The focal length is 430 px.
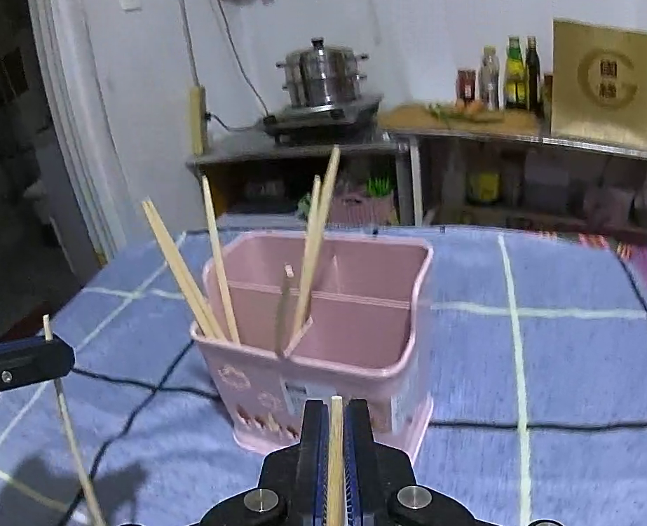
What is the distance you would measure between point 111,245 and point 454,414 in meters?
1.259

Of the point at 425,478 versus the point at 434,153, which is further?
the point at 434,153

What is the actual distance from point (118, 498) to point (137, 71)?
1229 mm

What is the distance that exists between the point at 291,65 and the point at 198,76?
33.9 cm

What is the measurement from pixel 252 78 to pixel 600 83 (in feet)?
4.272

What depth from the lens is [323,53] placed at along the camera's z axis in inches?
48.46

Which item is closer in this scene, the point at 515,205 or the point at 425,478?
the point at 425,478

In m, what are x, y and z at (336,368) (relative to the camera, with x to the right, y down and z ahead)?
(0.007, 0.057, 0.227)

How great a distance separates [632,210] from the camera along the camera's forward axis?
118.2 cm

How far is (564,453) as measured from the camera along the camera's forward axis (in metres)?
0.254

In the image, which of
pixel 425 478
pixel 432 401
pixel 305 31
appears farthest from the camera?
pixel 305 31

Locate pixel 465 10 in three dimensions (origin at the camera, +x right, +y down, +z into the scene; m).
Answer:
(0.482, -0.890, 1.256)

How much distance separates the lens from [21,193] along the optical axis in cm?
279.6

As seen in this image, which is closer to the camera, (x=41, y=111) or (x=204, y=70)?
(x=204, y=70)

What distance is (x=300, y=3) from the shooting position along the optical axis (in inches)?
57.60

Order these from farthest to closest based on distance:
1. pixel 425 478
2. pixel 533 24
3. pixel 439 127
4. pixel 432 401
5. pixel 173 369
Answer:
pixel 533 24, pixel 439 127, pixel 173 369, pixel 432 401, pixel 425 478

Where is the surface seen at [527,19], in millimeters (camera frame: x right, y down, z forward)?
(680, -849, 1181)

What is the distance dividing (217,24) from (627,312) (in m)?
1.574

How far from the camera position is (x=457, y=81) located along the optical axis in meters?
1.382

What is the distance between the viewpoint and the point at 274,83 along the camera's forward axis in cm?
166.9

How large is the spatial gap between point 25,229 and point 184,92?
2584 millimetres

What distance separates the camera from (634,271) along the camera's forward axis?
43.6 cm

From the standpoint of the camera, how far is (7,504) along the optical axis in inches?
10.45
